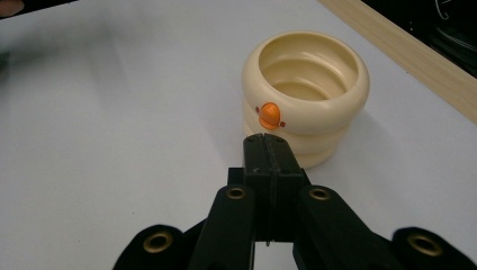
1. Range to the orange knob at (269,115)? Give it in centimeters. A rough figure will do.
Estimated at 18 cm.
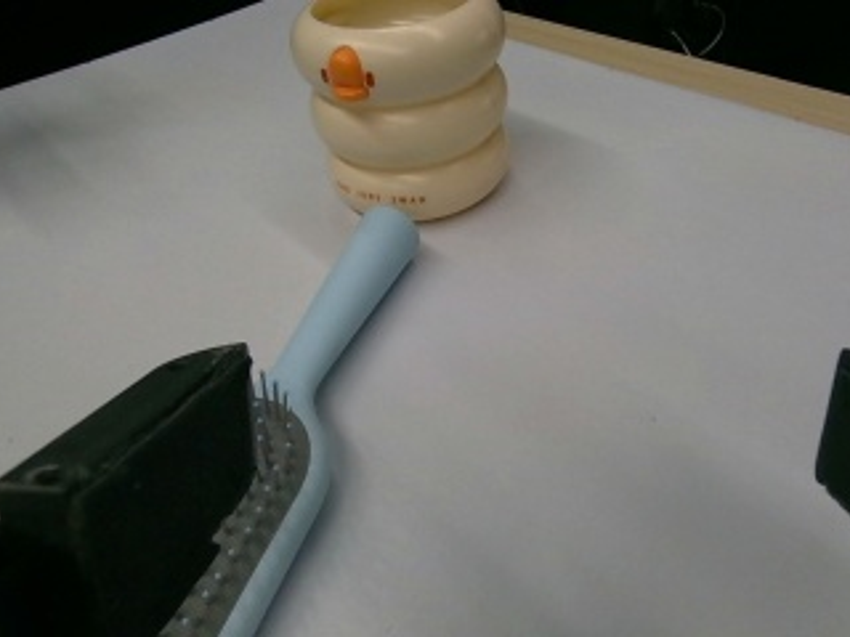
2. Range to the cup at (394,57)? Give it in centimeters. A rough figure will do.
Estimated at 25 cm.
